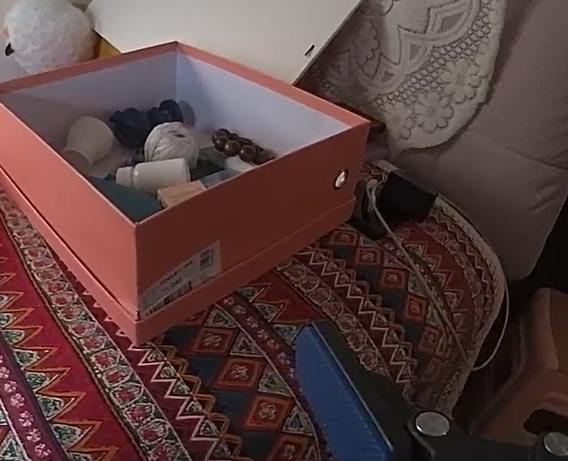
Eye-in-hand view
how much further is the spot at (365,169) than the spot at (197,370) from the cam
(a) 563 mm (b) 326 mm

(b) 326 mm

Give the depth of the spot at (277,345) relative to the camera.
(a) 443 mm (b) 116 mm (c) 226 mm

(a) 443 mm

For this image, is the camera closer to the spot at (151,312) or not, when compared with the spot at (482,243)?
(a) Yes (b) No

(a) Yes

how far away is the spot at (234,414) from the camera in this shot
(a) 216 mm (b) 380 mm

(b) 380 mm

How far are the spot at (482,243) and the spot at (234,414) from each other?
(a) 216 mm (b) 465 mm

(b) 465 mm

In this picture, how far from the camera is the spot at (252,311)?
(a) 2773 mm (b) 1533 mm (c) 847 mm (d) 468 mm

(d) 468 mm

